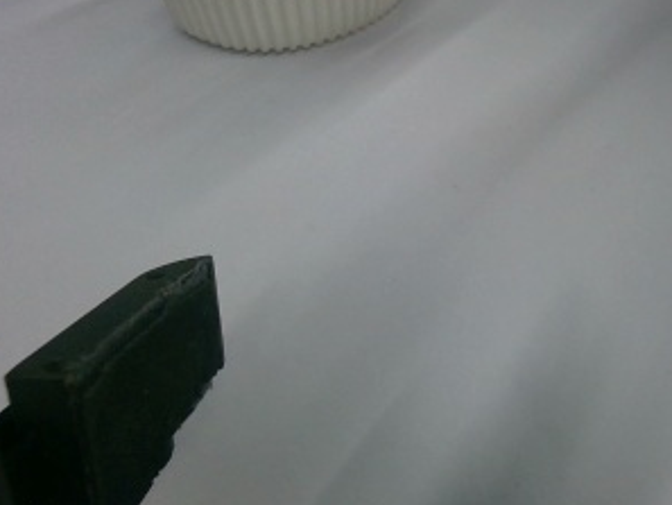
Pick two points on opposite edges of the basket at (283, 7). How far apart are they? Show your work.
Physical size: about 11.2 cm
Opposite edges: (170, 11), (385, 11)
Size in the image = 385 - 170 = 215 px
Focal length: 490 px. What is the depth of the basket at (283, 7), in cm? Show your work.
Distance = focal length * physical size / size in the image = 490 * 11.2 / 215 = 25.5 cm
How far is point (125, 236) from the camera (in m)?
0.177
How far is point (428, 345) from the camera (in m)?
0.151
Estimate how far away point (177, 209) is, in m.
0.185
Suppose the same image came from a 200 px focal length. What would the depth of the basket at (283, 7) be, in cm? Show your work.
Distance = focal length * physical size / size in the image = 200 * 11.2 / 215 = 10.4 cm
